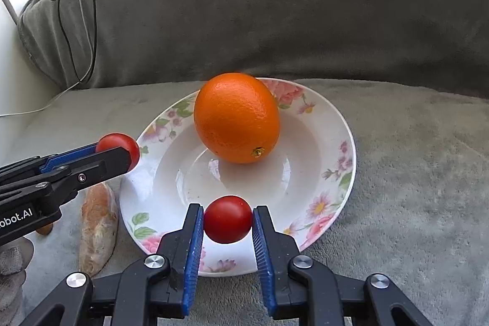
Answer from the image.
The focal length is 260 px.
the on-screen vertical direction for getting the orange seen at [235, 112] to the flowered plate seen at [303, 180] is down
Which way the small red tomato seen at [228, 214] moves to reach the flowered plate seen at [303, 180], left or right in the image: right.
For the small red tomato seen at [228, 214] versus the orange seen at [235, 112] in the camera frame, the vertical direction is down.
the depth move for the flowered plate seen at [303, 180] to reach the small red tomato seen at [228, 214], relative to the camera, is closer
